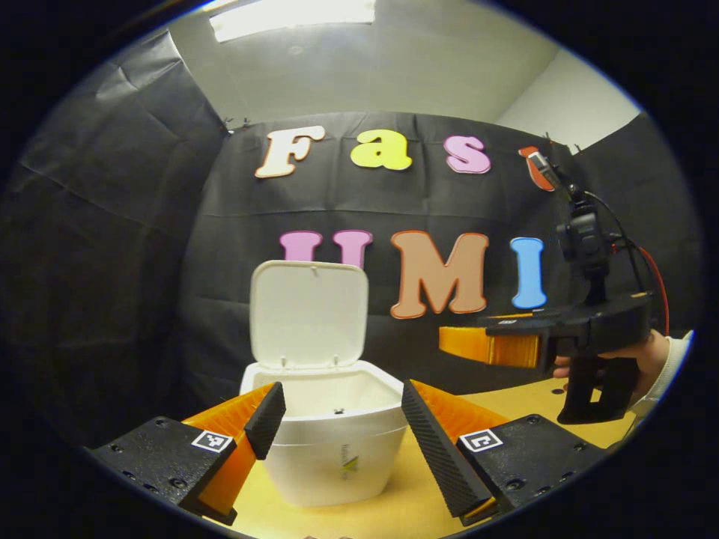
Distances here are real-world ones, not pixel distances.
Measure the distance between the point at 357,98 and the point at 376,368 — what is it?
2116 millimetres

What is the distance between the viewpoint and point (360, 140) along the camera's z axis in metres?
0.797

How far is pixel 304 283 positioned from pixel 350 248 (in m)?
0.411

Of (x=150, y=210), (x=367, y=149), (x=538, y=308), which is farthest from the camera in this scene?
(x=367, y=149)

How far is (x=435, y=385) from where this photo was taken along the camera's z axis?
2.291 ft

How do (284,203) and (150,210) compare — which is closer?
(150,210)

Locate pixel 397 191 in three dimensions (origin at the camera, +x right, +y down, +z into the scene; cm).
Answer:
(13.3, -30.5, 76.9)

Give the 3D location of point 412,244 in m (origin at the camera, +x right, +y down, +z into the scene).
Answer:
(0.166, -0.089, 0.727)

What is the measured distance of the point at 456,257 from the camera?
0.721 meters

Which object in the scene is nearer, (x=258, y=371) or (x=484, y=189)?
(x=258, y=371)

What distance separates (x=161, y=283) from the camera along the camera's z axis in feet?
1.911

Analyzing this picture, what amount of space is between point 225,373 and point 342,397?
61.6cm

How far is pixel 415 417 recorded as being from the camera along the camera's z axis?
0.105m

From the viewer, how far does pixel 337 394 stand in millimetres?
357

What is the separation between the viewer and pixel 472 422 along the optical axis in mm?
77

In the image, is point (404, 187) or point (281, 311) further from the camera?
point (404, 187)

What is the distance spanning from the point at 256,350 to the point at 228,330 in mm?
519

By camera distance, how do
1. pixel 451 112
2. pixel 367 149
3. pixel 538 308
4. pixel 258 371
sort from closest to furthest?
pixel 258 371
pixel 538 308
pixel 367 149
pixel 451 112

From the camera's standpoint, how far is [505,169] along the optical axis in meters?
0.730

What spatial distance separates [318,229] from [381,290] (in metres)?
0.304

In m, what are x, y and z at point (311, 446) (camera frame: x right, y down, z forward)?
(-0.047, 0.211, 0.178)

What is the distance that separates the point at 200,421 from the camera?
0.067 metres

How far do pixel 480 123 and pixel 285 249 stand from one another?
103.2 cm
